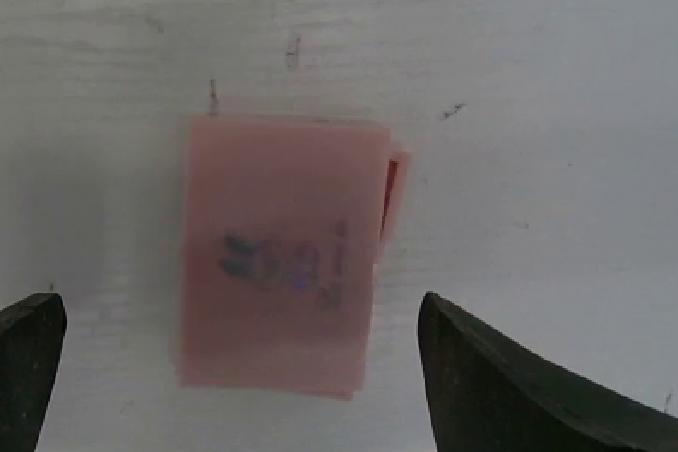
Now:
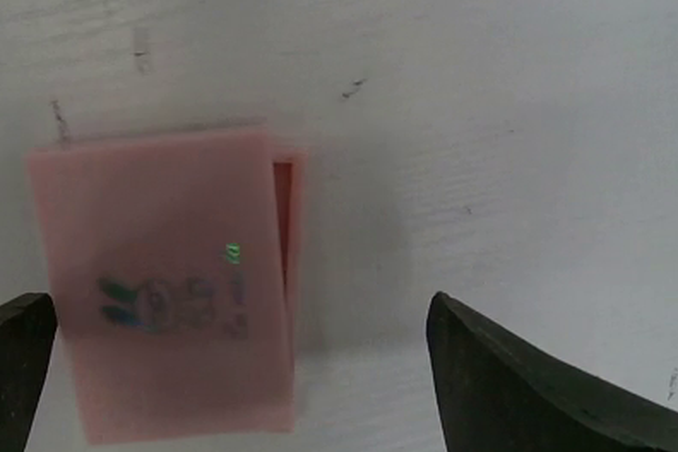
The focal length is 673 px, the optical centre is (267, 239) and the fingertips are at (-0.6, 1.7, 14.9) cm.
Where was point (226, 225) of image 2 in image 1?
[341, 203]
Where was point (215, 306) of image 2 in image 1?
[317, 272]
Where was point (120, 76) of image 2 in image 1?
[271, 68]
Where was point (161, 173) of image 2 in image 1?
[297, 152]
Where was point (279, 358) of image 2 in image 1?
[359, 328]
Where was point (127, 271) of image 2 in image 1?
[251, 231]
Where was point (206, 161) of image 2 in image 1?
[335, 148]
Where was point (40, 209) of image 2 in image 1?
[190, 167]
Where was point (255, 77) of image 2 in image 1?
[380, 88]
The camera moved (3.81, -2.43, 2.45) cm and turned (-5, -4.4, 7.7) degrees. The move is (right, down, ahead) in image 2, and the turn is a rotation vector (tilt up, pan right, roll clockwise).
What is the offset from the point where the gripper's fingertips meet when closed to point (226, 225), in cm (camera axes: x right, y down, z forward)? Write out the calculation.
Same point in image 1: (341, 203)
Lens distortion: small
Corrected for the turn = (341, 203) rotated by (5, 4.4, -7.7) degrees = (385, 130)
Shift in x = 385 - 226 = 159 px
Pixels from centre = 385 - 267 = 118 px
Depth = (focal length * move right - pixels from centre * move ahead) / shift = (673 * 3.81 - 118 * 2.45) / 159 = (2564.13 - 289.1) / 159 = 2275.03 / 159 = 14.3 cm
Right of the camera = (x - centre x) * depth / focal length = (226 - 267) * 14.3 / 673 = -0.9 cm
Down from the camera = (y - centre y) * depth / focal length = (225 - 239) * 14.3 / 673 = -0.3 cm
Offset = (right, down, depth) - fingertips = (-0.9, -0.3, 14.3) - (-0.6, 1.7, 14.9) = (-0.3, -2.0, -0.6) cm
Would closing now pinch that exact spot? maybe
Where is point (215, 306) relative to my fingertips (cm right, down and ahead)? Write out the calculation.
Same point in image 1: (317, 272)
Lens distortion: small
Corrected for the turn = (317, 272) rotated by (5, 4.4, -7.7) degrees = (369, 203)
Shift in x = 369 - 215 = 154 px
Pixels from centre = 369 - 267 = 102 px
Depth = (focal length * move right - pixels from centre * move ahead) / shift = (673 * 3.81 - 102 * 2.45) / 154 = (2564.13 - 249.9) / 154 = 2314.23 / 154 = 15.0 cm
Right of the camera = (x - centre x) * depth / focal length = (215 - 267) * 15.0 / 673 = -1.2 cm
Down from the camera = (y - centre y) * depth / focal length = (306 - 239) * 15.0 / 673 = 1.5 cm
Offset = (right, down, depth) - fingertips = (-1.2, 1.5, 15.0) - (-0.6, 1.7, 14.9) = (-0.6, -0.2, 0.1) cm
Would closing now pinch that exact spot? yes
